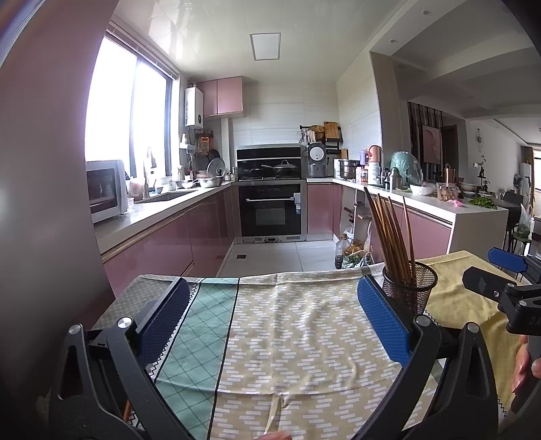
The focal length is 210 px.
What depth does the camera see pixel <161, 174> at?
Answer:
Around 6.9 feet.
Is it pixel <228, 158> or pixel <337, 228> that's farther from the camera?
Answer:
Pixel <228, 158>.
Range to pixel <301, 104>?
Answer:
Around 9.0 feet.
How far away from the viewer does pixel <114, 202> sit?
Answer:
Around 2.3 feet.
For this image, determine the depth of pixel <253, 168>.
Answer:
Around 9.0 feet.
